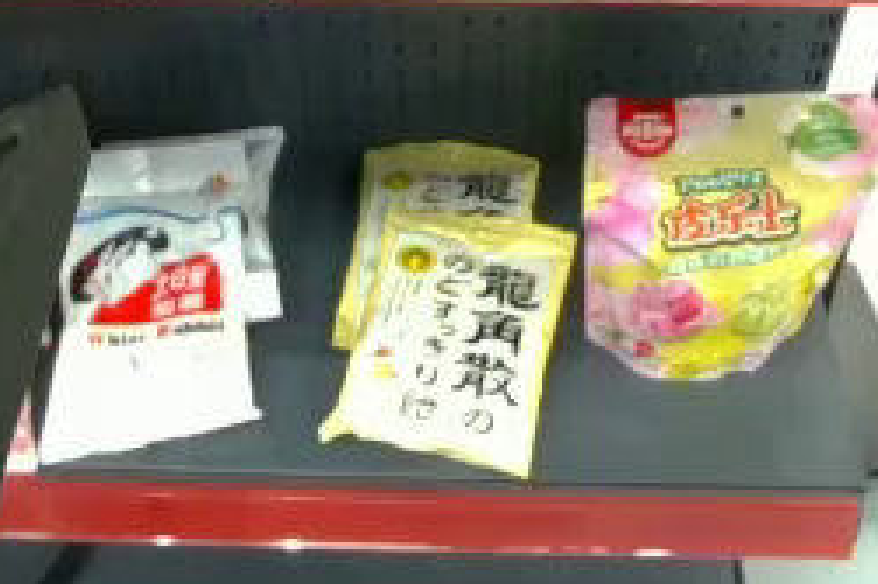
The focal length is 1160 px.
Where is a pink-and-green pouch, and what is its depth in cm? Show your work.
Pixel: (729, 232)
Edges: (585, 236), (851, 236)
Span in pixels = 851 − 585 = 266 px
Real span ≈ 16.4 cm
Distance = focal length × real span ÷ span in pixels = 1160 × 16.4 ÷ 266 = 71.5 cm
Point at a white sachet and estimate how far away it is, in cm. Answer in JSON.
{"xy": [159, 292], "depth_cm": 75.2}
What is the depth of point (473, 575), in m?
1.082
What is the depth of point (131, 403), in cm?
72.1
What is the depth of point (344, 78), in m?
0.869
